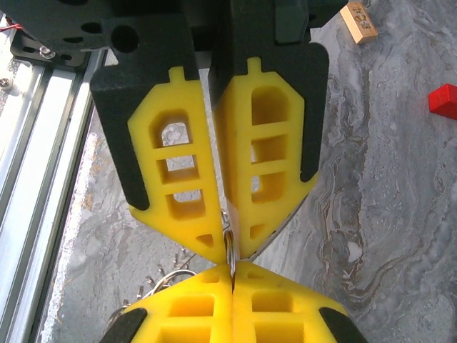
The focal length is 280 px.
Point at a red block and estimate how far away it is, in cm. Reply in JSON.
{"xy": [443, 98], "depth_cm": 37.1}
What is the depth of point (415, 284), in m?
0.307
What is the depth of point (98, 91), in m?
0.064
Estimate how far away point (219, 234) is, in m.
0.087
